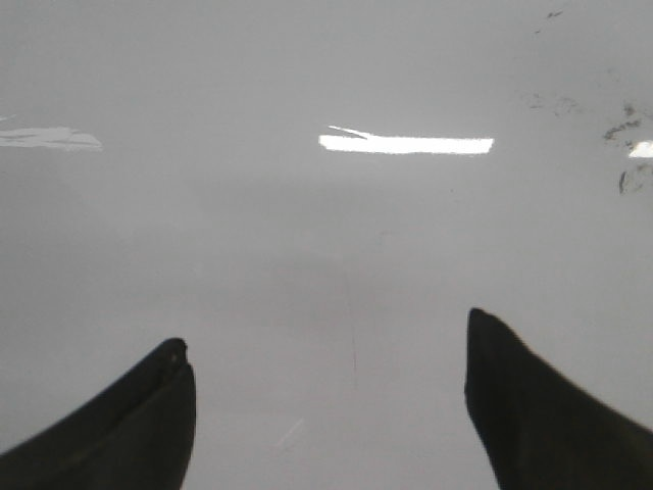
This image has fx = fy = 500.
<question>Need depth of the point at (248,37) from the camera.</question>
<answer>~13.4 in</answer>
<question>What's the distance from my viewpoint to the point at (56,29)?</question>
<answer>~13.8 in</answer>
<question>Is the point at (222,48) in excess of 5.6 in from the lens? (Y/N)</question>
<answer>Y</answer>
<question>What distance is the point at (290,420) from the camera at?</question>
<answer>~15.0 in</answer>
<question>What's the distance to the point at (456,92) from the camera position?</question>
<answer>~13.3 in</answer>
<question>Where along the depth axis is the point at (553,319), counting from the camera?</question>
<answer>~14.0 in</answer>
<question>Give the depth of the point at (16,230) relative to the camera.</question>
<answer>~14.8 in</answer>
